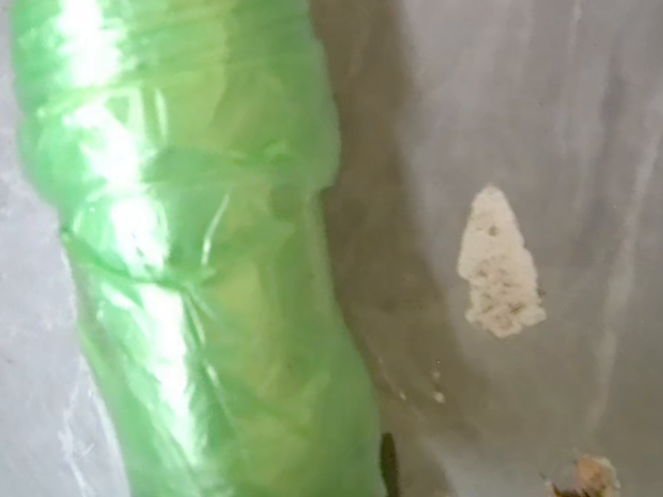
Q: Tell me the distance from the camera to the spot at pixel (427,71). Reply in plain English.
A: From the look of it, the spot at pixel (427,71) is 9.4 centimetres from the camera.
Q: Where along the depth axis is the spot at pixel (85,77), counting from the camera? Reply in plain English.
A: The camera's distance to the spot at pixel (85,77) comes out to 6.8 centimetres.
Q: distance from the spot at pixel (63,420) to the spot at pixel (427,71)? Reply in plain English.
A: Measured point to point, the spot at pixel (63,420) and the spot at pixel (427,71) are 8.8 centimetres apart.
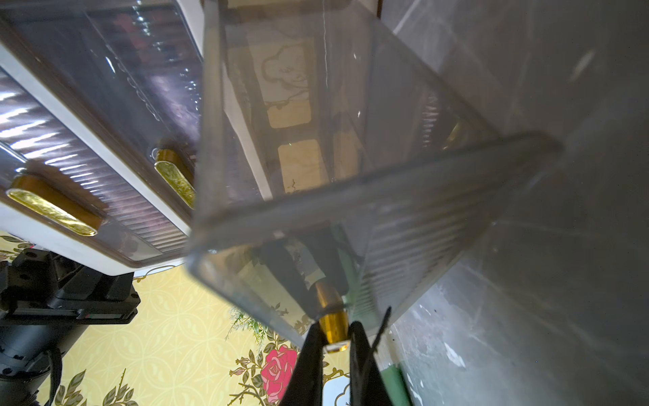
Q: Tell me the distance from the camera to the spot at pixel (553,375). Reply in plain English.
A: From the look of it, the spot at pixel (553,375) is 6.3 centimetres from the camera.
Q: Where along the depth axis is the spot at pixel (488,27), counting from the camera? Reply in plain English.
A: The camera's distance to the spot at pixel (488,27) comes out to 6.1 centimetres.
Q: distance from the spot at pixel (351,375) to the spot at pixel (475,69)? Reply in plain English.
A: Measured point to point, the spot at pixel (351,375) and the spot at pixel (475,69) are 9.3 centimetres apart.
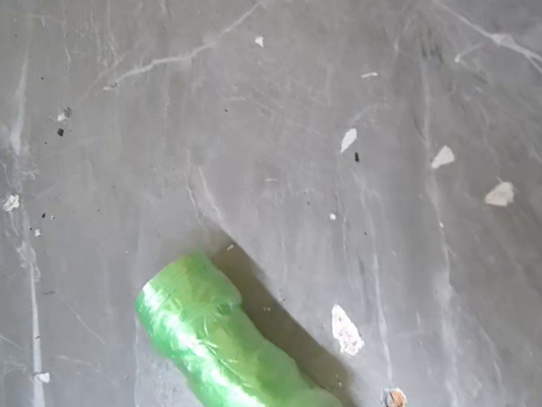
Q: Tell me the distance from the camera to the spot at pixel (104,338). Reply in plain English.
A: From the look of it, the spot at pixel (104,338) is 24.5 centimetres from the camera.
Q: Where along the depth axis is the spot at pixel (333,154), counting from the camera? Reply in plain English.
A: The camera's distance to the spot at pixel (333,154) comes out to 22.8 centimetres.
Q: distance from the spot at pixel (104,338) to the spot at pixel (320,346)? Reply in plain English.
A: Measured point to point, the spot at pixel (104,338) and the spot at pixel (320,346) are 10.7 centimetres apart.
